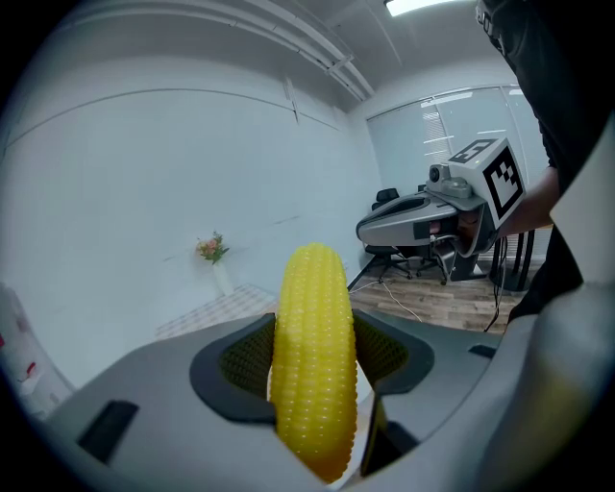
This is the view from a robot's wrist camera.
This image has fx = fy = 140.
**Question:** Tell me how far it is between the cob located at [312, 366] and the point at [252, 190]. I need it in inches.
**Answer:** approximately 39.5 in

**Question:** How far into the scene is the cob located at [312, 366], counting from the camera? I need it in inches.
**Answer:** approximately 2.5 in

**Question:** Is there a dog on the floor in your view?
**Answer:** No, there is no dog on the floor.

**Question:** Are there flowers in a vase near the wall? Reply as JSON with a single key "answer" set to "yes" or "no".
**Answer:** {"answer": "yes"}

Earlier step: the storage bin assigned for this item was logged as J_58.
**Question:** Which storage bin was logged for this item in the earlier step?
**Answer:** The storage bin logged for this item was J_58.

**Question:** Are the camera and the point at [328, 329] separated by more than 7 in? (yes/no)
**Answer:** no

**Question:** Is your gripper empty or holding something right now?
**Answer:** Holding something

